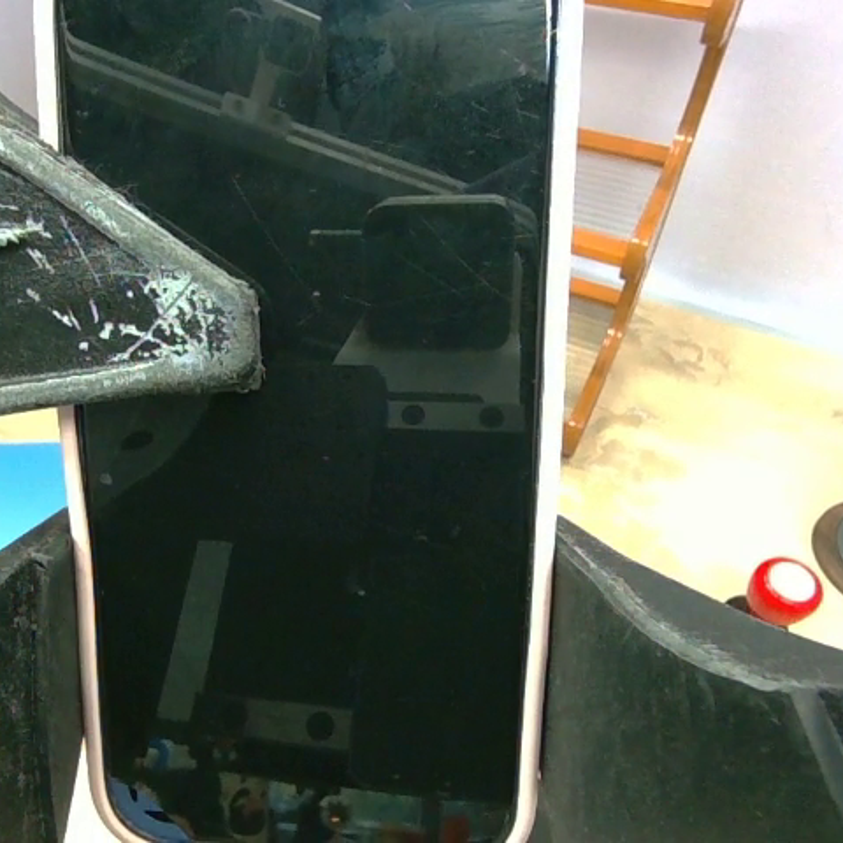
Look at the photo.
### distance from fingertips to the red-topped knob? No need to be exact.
38 cm

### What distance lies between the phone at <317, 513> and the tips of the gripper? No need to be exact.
4 cm

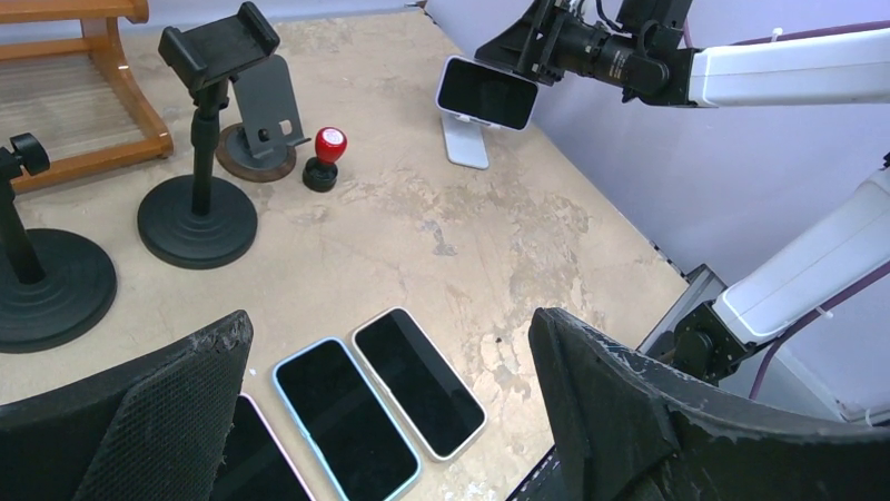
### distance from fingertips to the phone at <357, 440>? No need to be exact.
31 cm

